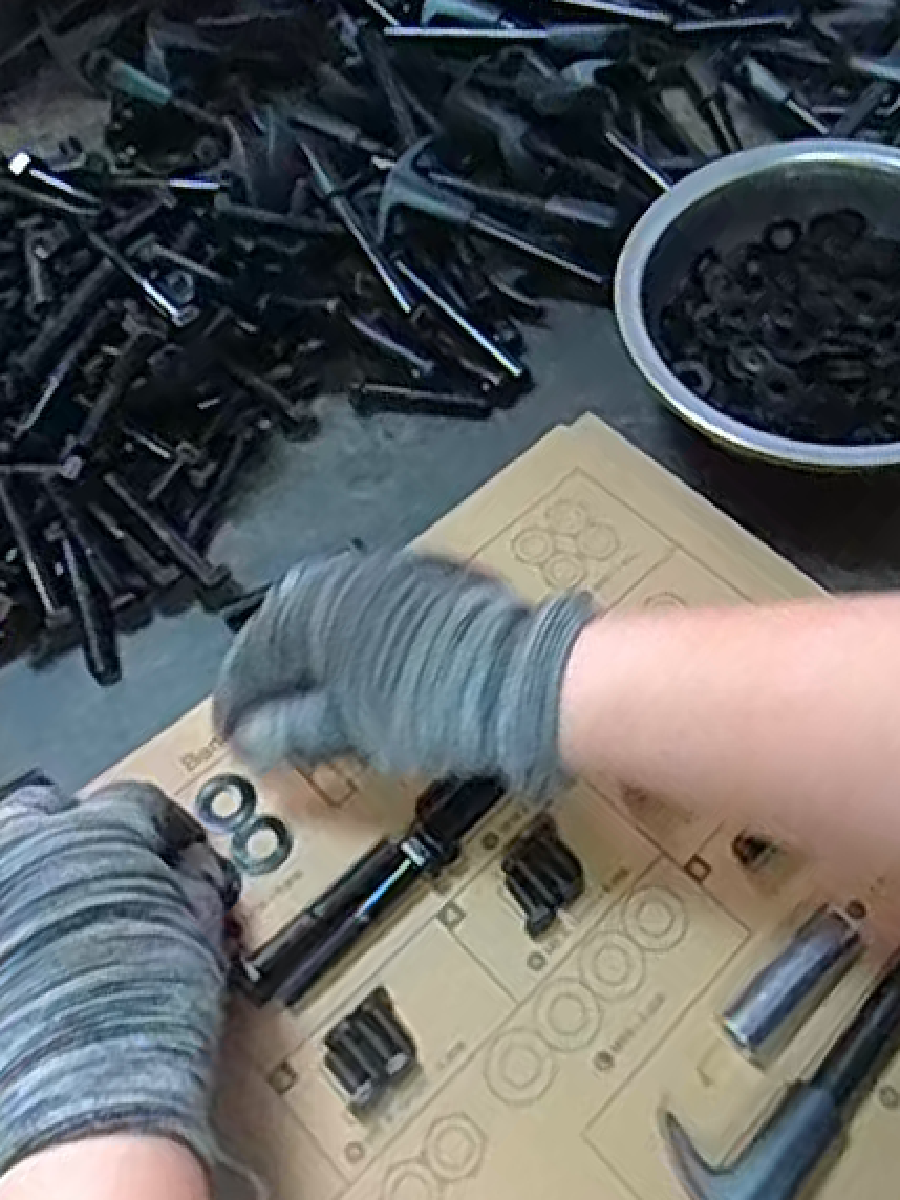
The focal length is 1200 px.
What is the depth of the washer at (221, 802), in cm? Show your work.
Endpoints: (194, 803), (257, 803)
Real size ≈ 2.1 cm
Size in the image = 257 − 194 = 63 px
Depth = focal length × real size / size in the image = 1200 × 2.1 / 63 = 40.0 cm
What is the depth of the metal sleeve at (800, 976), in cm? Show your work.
Endpoints: (860, 910), (738, 1051)
Real size ≈ 5.6 cm
Size in the image = √((860 − 738)² + (1051 − 910)²) = 186 px
Depth = focal length × real size / size in the image = 1200 × 5.6 / 186 = 36.1 cm
